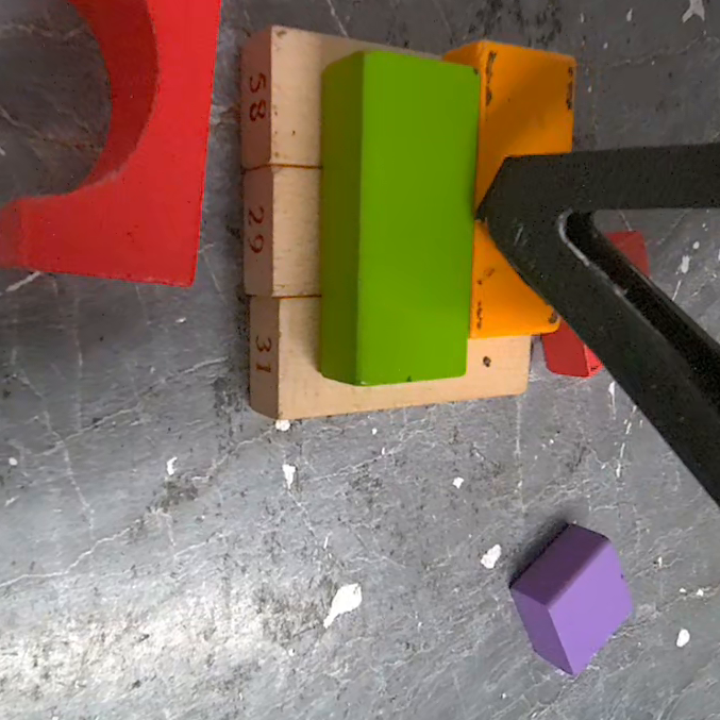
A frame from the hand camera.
Were the photo printed and hung upside down on a wall, which of the green bar or the red arch would be seen nearer the floor?
The red arch.

Turning the camera which way, right or left, would succeed in moving the red arch toward the centre of the frame?
Left.

To stop the green bar from being pushed sideways into the red arch, which side of the green bar should a stopper go on, left or right, as the camera sees it?
Left.

If the image were cropped to keep only x < width / 2, would the purple cube at 571,597 be cut out?
Yes.

When rendering a z-buffer whose values increase with distance from the camera, which has the larger value, the purple cube at 571,597 or the red arch?
The purple cube.

Keeping the green bar visible while masking the purple cube at 571,597, from which side of the image should a card slide in: left or right?
Right.

